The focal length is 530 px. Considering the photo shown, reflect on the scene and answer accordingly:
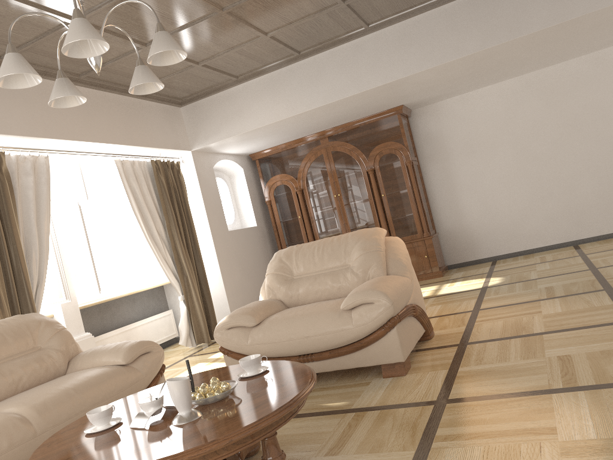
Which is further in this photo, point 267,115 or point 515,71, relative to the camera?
point 515,71

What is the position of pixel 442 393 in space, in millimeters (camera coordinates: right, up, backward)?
(697, -841, -2728)

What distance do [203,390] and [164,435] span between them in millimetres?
291

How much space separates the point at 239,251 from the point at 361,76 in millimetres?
2796

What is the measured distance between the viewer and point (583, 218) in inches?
267

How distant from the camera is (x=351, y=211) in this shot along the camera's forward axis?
7352mm

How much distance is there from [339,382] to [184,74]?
3732 millimetres

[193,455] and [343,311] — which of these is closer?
[193,455]

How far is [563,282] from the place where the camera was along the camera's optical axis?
4.73 m

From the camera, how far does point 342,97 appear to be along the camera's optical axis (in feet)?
18.9

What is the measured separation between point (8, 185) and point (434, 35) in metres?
4.17

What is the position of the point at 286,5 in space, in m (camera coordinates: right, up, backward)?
(-0.17, 1.92, -4.53)

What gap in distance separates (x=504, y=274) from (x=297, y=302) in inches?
118

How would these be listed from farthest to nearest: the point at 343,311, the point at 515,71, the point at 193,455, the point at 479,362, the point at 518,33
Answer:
the point at 515,71, the point at 518,33, the point at 343,311, the point at 479,362, the point at 193,455

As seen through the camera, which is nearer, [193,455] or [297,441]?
[193,455]

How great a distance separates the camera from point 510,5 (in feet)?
16.6

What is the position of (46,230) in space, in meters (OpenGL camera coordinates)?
(-2.24, -0.01, -4.58)

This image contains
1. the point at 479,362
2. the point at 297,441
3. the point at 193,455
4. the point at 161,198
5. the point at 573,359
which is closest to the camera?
the point at 193,455

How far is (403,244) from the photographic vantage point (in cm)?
401

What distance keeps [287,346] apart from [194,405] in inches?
50.7

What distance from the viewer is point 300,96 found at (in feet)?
19.6

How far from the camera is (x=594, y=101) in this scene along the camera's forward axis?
6.61 meters

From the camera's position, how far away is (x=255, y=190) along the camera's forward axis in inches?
311
